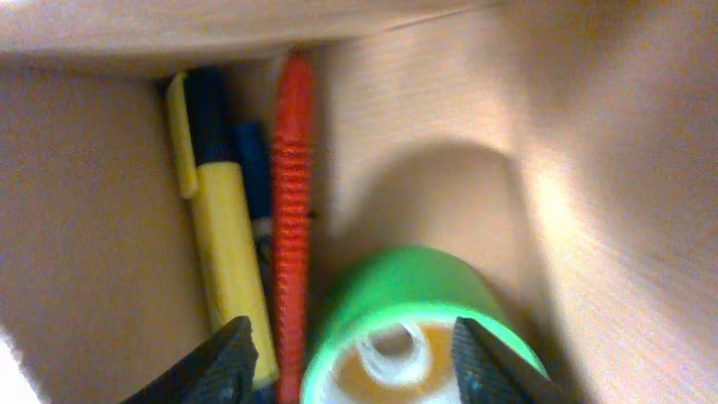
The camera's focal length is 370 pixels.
How far would I have to move to get from the blue pen at pixel (252, 168) to the spot at (279, 82) in a straight line? Measure in millimeters.
Answer: 34
What is the true 3D distance from the green tape roll at pixel (410, 297) to the spot at (228, 378)? Measure in millimeters.
Answer: 67
Point to the yellow marker, then give the depth in millimeters.
Answer: (230, 258), 125 mm
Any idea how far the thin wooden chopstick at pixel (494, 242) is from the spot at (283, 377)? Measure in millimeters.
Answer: Can't see any thin wooden chopstick.
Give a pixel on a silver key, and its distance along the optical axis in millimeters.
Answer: Not in frame.
